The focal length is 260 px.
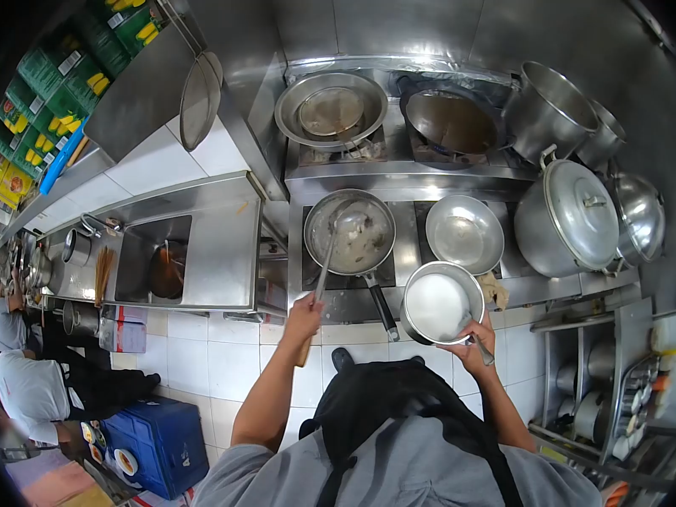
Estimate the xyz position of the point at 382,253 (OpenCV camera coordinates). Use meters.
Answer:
(0.137, -0.001, 0.796)

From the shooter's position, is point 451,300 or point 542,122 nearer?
point 451,300

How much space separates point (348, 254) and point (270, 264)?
866 mm

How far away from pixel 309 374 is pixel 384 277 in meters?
0.908

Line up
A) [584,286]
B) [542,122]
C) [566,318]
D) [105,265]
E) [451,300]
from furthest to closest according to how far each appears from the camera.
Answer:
[566,318] → [105,265] → [584,286] → [542,122] → [451,300]

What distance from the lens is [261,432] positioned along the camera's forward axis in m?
0.371

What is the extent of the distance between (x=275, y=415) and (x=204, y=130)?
0.538 m

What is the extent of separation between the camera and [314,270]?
808 mm

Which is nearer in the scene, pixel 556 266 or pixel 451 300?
pixel 451 300

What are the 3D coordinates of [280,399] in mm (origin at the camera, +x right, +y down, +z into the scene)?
(-111, 279, 432)

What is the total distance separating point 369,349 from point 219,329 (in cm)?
94.7

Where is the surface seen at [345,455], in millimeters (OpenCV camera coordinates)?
(7, 228, 230)

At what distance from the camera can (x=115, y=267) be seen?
83.0cm

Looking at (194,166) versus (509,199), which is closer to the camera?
(194,166)

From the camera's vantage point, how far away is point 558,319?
1.326 m

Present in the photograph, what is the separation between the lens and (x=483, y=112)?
2.661 ft

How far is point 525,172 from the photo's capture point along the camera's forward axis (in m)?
0.801

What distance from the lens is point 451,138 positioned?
1.205m

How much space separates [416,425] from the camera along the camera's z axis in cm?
26.4

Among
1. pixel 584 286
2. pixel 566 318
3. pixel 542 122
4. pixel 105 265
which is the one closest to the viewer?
pixel 542 122

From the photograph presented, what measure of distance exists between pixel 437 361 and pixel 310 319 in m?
1.151

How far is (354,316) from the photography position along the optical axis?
85.2cm

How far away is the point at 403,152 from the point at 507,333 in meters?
1.354
